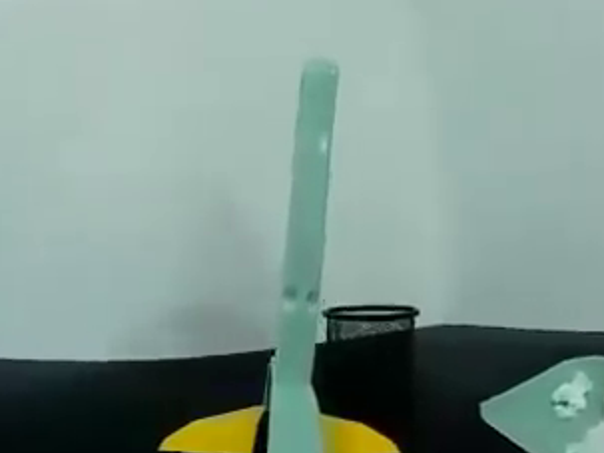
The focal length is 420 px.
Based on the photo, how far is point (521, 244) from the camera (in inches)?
29.08

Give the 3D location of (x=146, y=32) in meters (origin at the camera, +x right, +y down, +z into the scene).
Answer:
(-0.252, -0.317, 0.607)

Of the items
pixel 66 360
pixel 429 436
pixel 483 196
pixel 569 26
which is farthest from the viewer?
pixel 483 196

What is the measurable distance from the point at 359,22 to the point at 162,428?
2.731ft

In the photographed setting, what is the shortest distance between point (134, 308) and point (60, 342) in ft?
0.415

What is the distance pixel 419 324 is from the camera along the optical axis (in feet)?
2.830

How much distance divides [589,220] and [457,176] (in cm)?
33.1

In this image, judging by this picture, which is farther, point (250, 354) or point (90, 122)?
point (250, 354)

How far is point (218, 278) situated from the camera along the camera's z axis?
0.651m

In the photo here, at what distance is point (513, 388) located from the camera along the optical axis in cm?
37.8

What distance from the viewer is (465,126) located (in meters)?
0.860

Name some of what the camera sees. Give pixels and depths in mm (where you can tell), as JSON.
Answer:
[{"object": "dustpan", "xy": [591, 422], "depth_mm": 234}, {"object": "broom handle", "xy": [303, 304]}]

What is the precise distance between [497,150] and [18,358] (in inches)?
36.58

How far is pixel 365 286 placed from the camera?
79.5 cm

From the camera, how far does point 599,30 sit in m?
0.559

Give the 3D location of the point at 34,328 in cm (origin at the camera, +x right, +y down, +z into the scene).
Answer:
(-38.4, 15.0, 50.9)

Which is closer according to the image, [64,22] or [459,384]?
[459,384]

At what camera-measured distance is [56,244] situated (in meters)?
0.533
